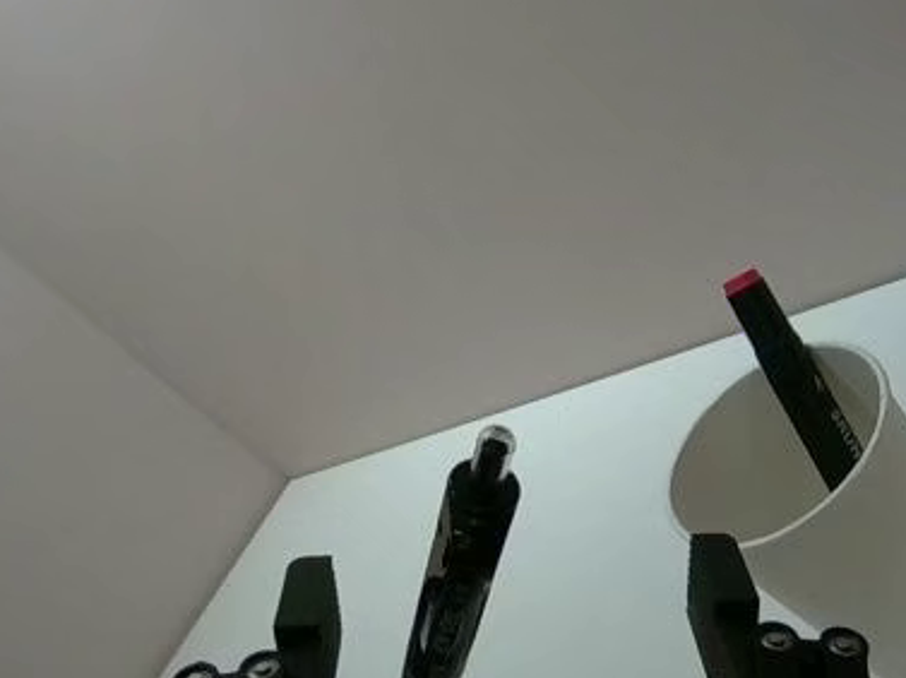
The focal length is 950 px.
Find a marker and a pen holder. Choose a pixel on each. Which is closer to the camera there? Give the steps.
Marker: at (455, 573), depth ≈ 16.5 cm
Pen holder: at (887, 556), depth ≈ 29.8 cm
Compare the depths: 16.5 < 29.8
Answer: marker
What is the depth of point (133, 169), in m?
0.753
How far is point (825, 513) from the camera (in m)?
0.286
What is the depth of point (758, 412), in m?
0.364
